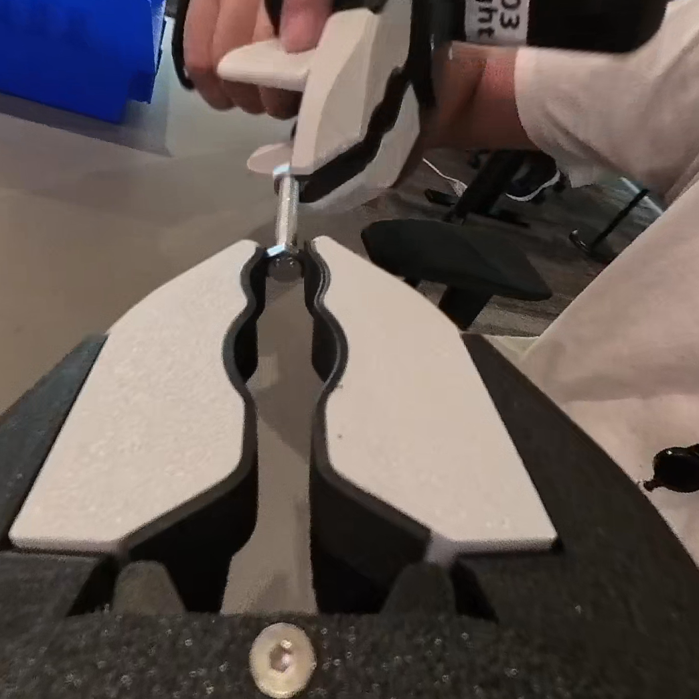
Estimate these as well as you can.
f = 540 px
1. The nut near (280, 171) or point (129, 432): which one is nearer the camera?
Point (129, 432)
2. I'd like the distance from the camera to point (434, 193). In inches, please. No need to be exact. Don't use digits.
Ninety-two inches
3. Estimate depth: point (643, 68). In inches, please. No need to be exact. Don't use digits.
Fifteen inches
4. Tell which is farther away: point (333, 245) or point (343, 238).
Point (343, 238)
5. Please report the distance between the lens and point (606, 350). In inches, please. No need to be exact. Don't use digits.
Eighteen inches
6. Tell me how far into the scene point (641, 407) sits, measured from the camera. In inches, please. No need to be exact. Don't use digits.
Seventeen inches
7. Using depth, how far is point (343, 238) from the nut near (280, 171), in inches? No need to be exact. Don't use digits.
Eleven inches
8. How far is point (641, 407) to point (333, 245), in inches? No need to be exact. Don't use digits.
Fifteen inches
